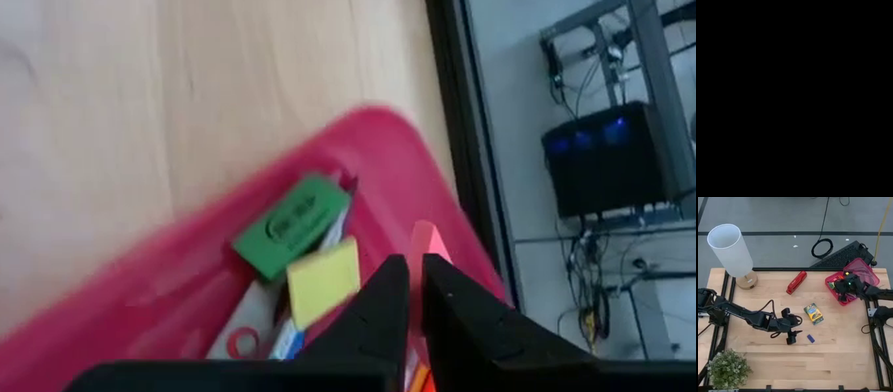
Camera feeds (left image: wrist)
The green eraser at (291, 226) less wide than 2 inches?
Answer:
Yes.
Distance, the green eraser at (291, 226) to the box at (146, 302)? A rough figure will do. Reply in plain English.
Answer:
It comes to 2 inches.
Let me know the length of the green eraser at (291, 226). A rough figure will do. Reply in plain English.
Answer:
close to 2 inches
The green eraser at (291, 226) — depth? A rough figure will do. Reply in plain English.
Answer:
About 6 inches from the camera.
